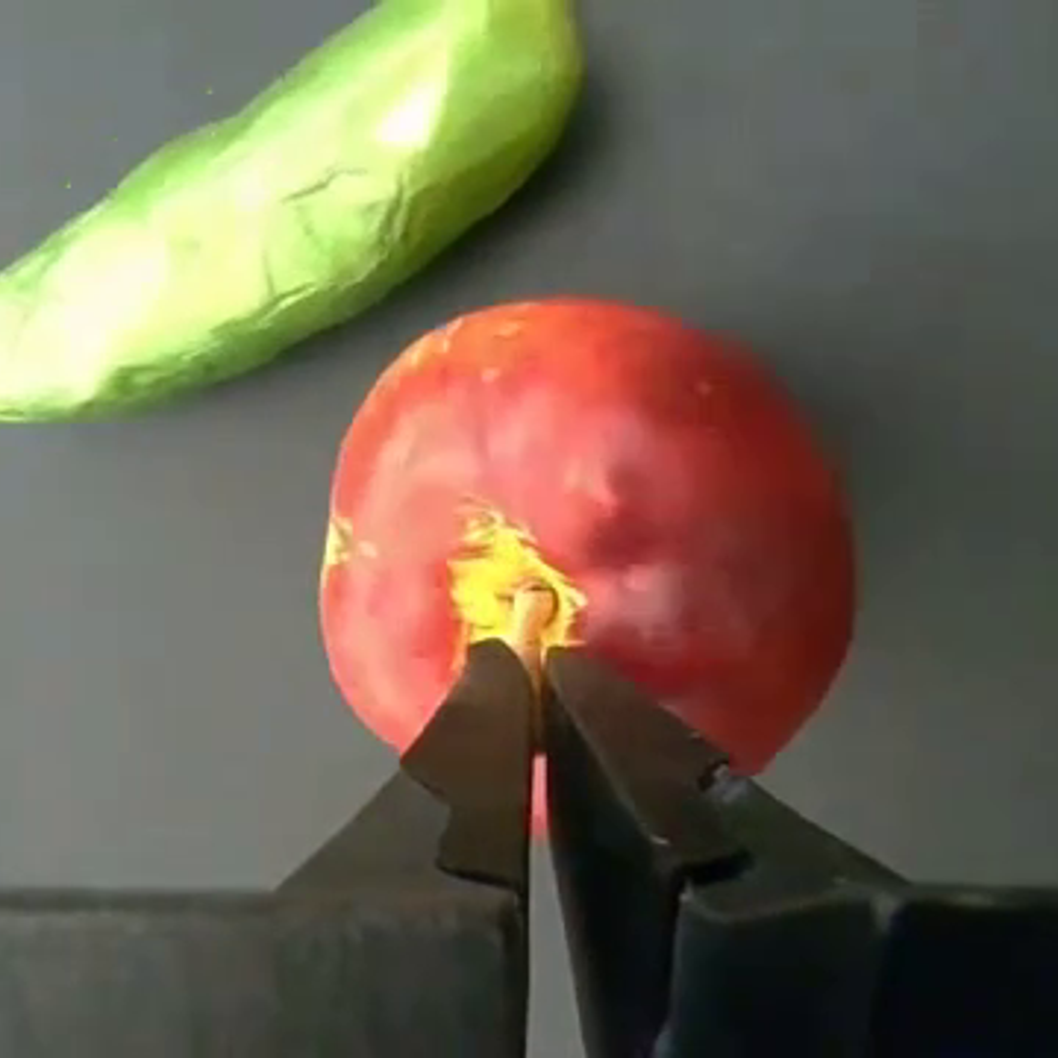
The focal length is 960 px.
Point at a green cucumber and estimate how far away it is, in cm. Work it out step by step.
Location: (292, 207)
Edges: (198, 130), (329, 325)
Size in pixels = sqrt((329 - 198)^2 + (325 - 130)^2) = 235 px
Actual size: about 4.3 cm
Depth = focal length * actual size / size in pixels = 960 * 4.3 / 235 = 17.6 cm
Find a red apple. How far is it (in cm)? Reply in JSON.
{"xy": [580, 456], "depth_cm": 11.8}
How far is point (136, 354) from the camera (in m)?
0.19
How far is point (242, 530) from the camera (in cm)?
23.3
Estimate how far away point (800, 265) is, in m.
0.18
